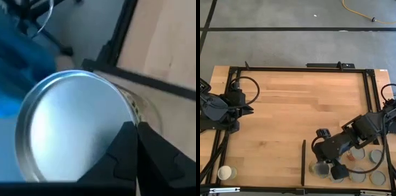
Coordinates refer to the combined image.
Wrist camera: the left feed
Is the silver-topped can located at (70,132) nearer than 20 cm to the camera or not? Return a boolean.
true
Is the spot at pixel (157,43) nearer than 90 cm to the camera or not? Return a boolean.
true
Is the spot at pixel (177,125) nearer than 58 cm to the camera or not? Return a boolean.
true
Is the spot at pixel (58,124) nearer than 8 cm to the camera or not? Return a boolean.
false
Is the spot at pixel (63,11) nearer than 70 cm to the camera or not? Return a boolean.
false
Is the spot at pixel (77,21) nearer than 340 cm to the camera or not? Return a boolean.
true
